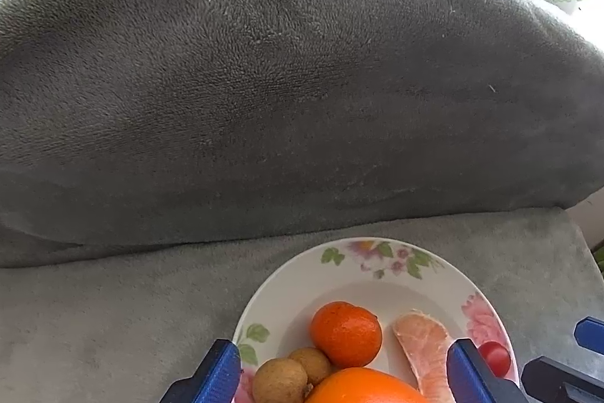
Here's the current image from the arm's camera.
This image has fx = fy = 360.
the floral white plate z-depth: 0.235 m
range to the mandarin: 0.185 m
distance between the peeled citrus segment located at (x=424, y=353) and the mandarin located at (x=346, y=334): 0.058 m
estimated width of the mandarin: 0.041 m
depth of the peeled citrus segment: 0.210 m
